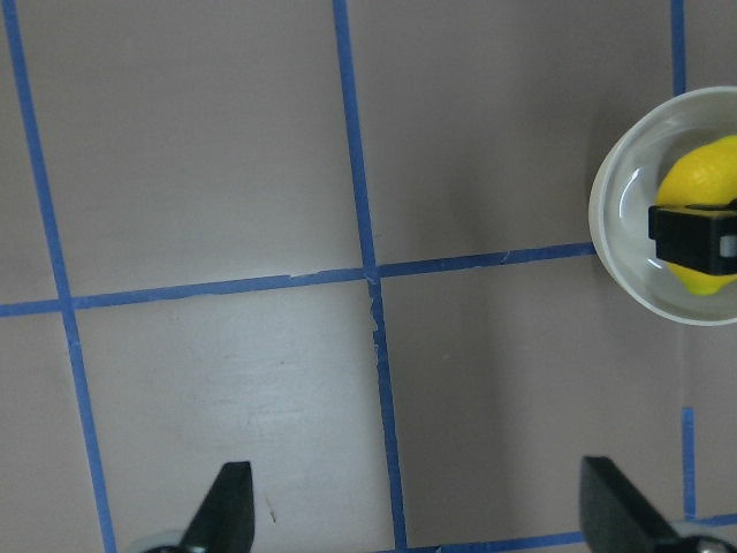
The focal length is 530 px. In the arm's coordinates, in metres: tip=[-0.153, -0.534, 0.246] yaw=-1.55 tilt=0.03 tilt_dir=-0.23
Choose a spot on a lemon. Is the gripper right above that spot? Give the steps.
Lemon: at (703, 177)
Going straight down, the gripper lands at: (387, 324)
Offset right in the image ≈ 0.195 m
Offset up in the image ≈ 0.100 m
Image right, in the arm's axes = (cos(yaw), sin(yaw)) = (cos(-1.55), sin(-1.55)) = (0.021, -1.000)
Image up, in the arm's axes = (-sin(yaw), cos(yaw)) = (1.000, 0.021)
Move = offset right * image right + offset up * image up = 0.195 * (0.021, -1.000) + 0.100 * (1.000, 0.021) = (0.104, -0.193) m
Goal = tip + move = (-0.153, -0.534) + (0.104, -0.193) = (-0.049, -0.727) m
Distance to move = sqrt(0.104^2 + (-0.193)^2) = 0.219 m
Lined up (within 0.02 m)? 0.219 >= 0.02, so no
